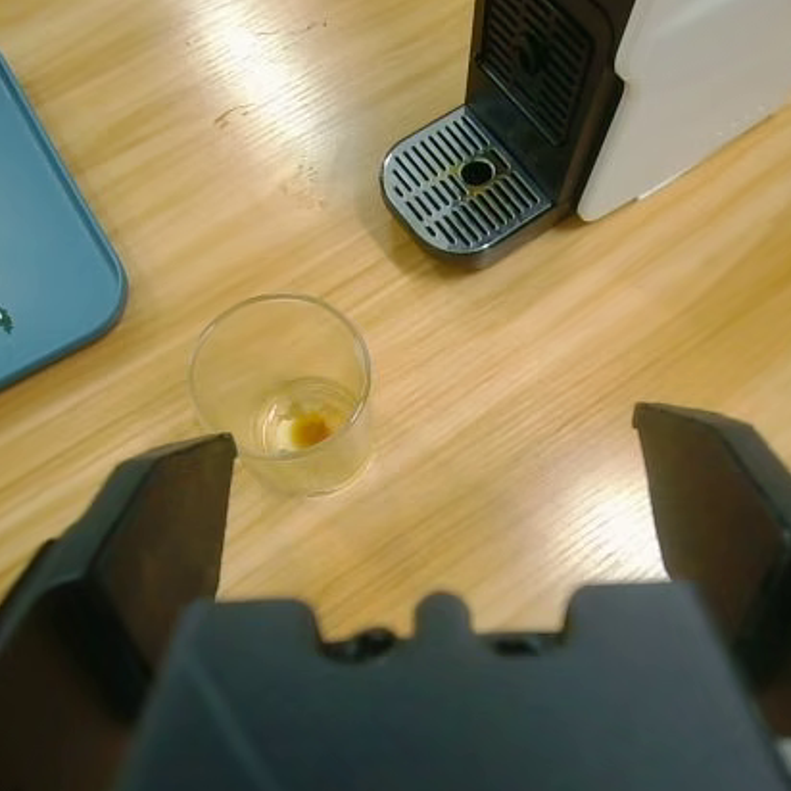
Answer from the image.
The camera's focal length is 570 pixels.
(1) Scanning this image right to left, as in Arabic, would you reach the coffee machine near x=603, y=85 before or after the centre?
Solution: before
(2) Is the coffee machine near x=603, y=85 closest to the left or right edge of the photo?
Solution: right
